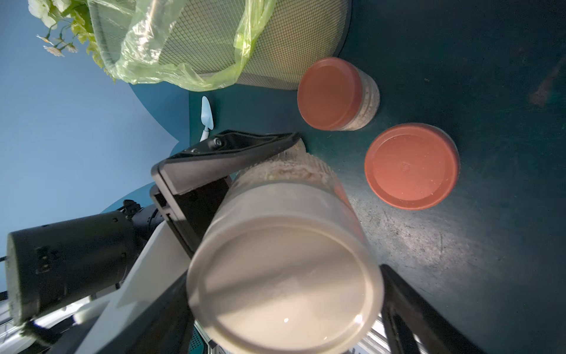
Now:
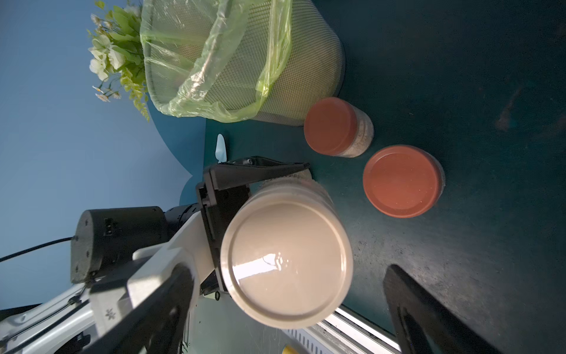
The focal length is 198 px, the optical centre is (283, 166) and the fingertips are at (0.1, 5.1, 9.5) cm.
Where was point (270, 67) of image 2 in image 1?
[251, 14]
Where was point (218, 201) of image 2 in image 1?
[183, 208]
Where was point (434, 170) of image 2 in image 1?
[451, 158]
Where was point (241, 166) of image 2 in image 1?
[204, 156]
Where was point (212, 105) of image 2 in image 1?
[177, 67]
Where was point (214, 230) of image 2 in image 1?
[189, 241]
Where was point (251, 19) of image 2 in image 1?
out of view
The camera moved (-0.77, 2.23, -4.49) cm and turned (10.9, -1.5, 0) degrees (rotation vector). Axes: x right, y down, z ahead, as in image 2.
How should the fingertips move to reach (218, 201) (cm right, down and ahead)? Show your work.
Match in image 1: (183, 208)
Lens distortion: small
Without the rotation = (183, 208) rotated by (-10.9, 1.5, 0) degrees = (184, 249)
Shift in y = 249 − 201 = 48 px
Pixels from centre = 249 − 166 = 83 px
Depth = (focal length × move down − pixels from centre × move ahead) ÷ shift = (198 × 2.23 − 83 × (-4.49)) ÷ 48 = (441.54 − (-372.67)) ÷ 48 = 814.21 ÷ 48 = 17.0 cm
Right of the camera ≈ -5.6 cm
Down from the camera ≈ 2.8 cm
Offset = (right, down, depth) − fingertips = (-5.6, 2.8, 17.0) − (0.1, 5.1, 9.5) = (-5.7, -2.3, 7.5) cm
Between the fingers? no
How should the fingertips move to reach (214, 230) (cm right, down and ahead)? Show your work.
Match in image 1: (189, 241)
Lens distortion: small
Without the rotation = (189, 241) rotated by (-10.9, 1.5, 0) degrees = (187, 287)
Shift in y = 287 − 230 = 57 px
Pixels from centre = 287 − 166 = 121 px
Depth = (focal length × move down − pixels from centre × move ahead) ÷ shift = (198 × 2.23 − 121 × (-4.49)) ÷ 57 = (441.54 − (-543.29)) ÷ 57 = 984.83 ÷ 57 = 17.3 cm
Right of the camera ≈ -6.0 cm
Down from the camera ≈ 5.2 cm
Offset = (right, down, depth) − fingertips = (-6.0, 5.2, 17.3) − (0.1, 5.1, 9.5) = (-6.1, 0.1, 7.8) cm
Between the fingers? no
